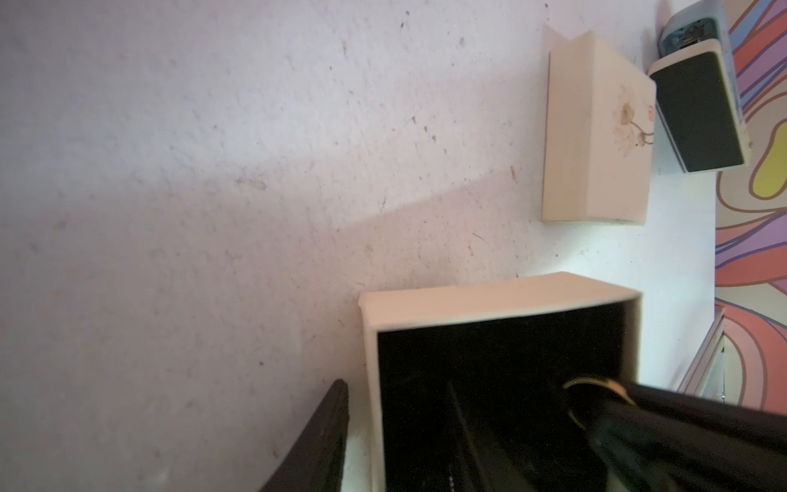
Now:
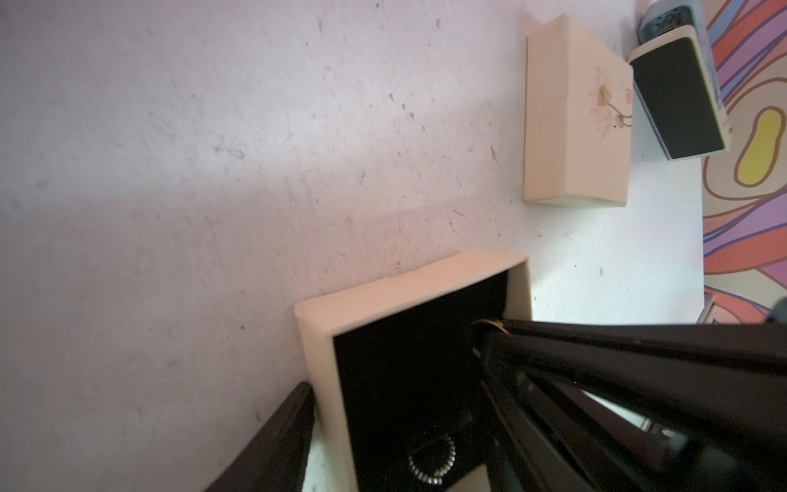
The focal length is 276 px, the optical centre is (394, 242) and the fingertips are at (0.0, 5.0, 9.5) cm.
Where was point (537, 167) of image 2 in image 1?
[557, 187]
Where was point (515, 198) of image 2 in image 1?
[533, 218]
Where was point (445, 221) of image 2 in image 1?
[464, 244]
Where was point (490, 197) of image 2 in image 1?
[508, 219]
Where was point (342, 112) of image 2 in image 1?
[365, 138]
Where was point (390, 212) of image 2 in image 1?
[410, 239]
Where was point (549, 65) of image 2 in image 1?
[573, 83]
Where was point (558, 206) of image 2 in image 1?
[575, 225]
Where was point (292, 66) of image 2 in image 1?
[315, 92]
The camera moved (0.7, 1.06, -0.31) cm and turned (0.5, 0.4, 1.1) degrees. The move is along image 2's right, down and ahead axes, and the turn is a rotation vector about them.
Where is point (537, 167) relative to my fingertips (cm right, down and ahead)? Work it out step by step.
Match in image 1: (557, 187)
Lens distortion: small, but non-square pixels can throw off triangulation
Estimated depth ≈ 15.0 cm
Right of the camera ≈ 7.8 cm
Down from the camera ≈ -3.8 cm
Offset = (right, down, depth) - fingertips = (7.8, -3.8, 15.0) - (0.0, 5.0, 9.5) = (7.8, -8.8, 5.5) cm
Between the fingers? no
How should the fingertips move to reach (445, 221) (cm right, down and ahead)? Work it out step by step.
Match in image 1: (464, 244)
Lens distortion: small
With the camera's turn undone = (464, 244) rotated by (-0.5, -0.4, -1.1) degrees = (462, 245)
Parallax in y = 245 - 221 = 24 px
Pixels from centre = 245 - 242 = 3 px
Depth = (focal length × move down - pixels from centre × move ahead) / parallax = (276 × 1.06 - 3 × (-0.31)) / 24 = (292.56 - (-0.93)) / 24 = 293.49 / 24 = 12.2 cm
Right of the camera = (x - centre x) × depth / focal length = (445 - 394) × 12.2 / 276 = 2.3 cm
Down from the camera = (y - centre y) × depth / focal length = (221 - 242) × 12.2 / 276 = -0.9 cm
Offset = (right, down, depth) - fingertips = (2.3, -0.9, 12.2) - (0.0, 5.0, 9.5) = (2.3, -5.9, 2.7) cm
Between the fingers? no
